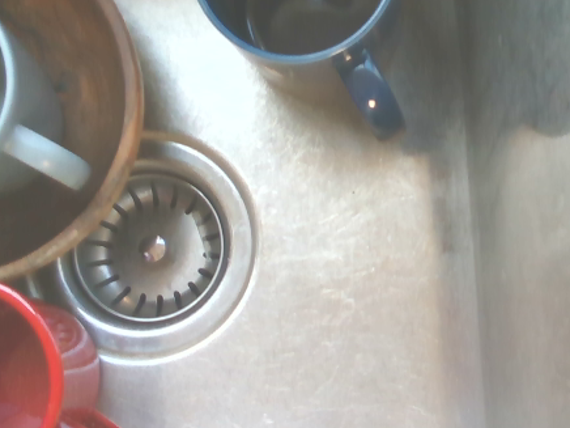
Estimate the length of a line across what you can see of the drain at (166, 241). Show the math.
True span: about 7.3 cm
Edge pixels: (111, 312), (203, 195)
Span in pixels = sqrt((203 - 111)^2 + (312 - 195)^2) = 149 px
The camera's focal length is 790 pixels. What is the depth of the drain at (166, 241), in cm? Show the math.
Distance = focal length * true span / span in pixels = 790 * 7.3 / 149 = 38.7 cm
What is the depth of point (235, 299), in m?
0.387
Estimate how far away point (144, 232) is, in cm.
39.2
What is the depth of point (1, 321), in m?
0.373
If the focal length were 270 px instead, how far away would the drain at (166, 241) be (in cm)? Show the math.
Distance = focal length * true span / span in pixels = 270 * 7.3 / 149 = 13.2 cm
